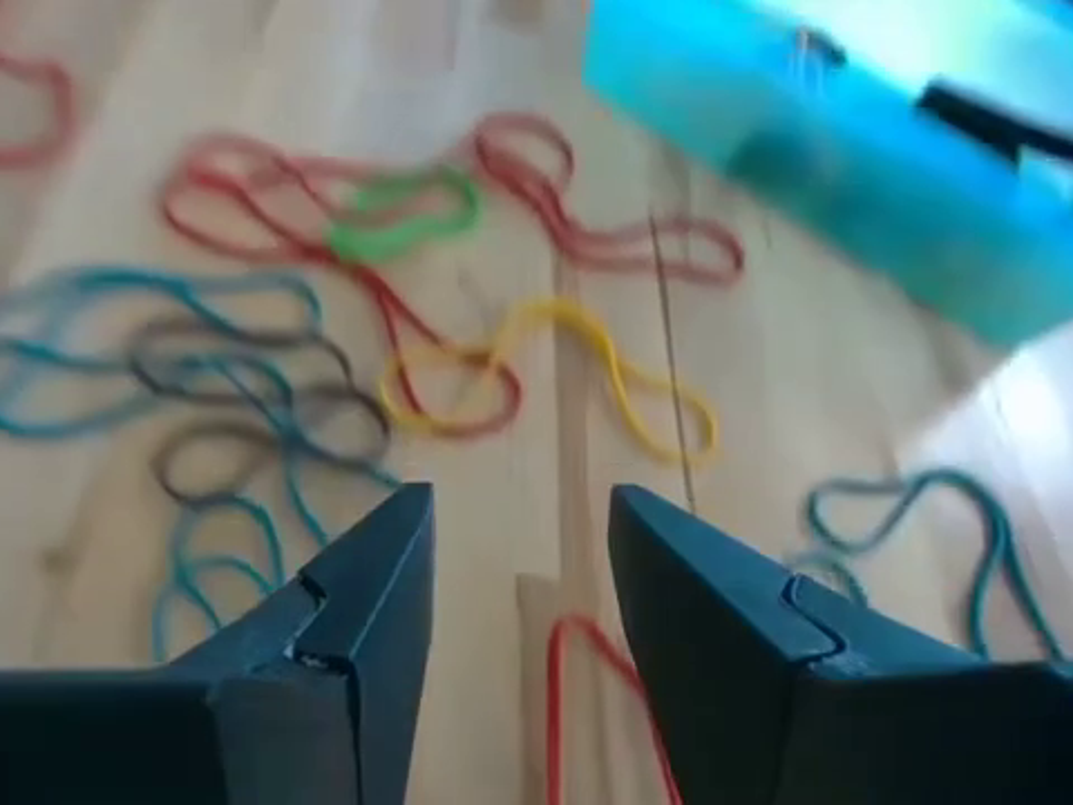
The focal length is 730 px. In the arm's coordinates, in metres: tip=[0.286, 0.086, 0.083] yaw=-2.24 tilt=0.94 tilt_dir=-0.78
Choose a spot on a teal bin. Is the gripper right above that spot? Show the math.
Teal bin: at (794, 112)
Spot straight below the gripper: (451, 672)
Offset right in the picture ≈ 0.131 m
Offset up in the picture ≈ 0.213 m
Picture right, in the arm's axes = (cos(yaw), sin(yaw)) = (cos(-2.24), sin(-2.24)) = (-0.620, -0.784)
Picture up, in the arm's axes = (-sin(yaw), cos(yaw)) = (0.784, -0.620)
Move = offset right × picture right + offset up × picture up = 0.131 × (-0.620, -0.784) + 0.213 × (0.784, -0.620) = (0.086, -0.235) m
New position = tip + move = (0.286, 0.086) + (0.086, -0.235) = (0.372, -0.149) m
Distance to move = √(0.086² + (-0.235)²) = 0.250 m
Lined up (within 0.02 m)? 0.250 ≥ 0.02, so no
